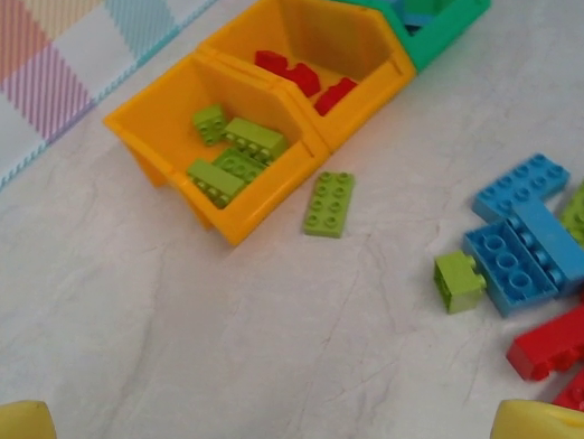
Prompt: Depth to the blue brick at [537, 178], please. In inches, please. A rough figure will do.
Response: 13 in

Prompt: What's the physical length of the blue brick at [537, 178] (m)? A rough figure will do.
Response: 0.07 m

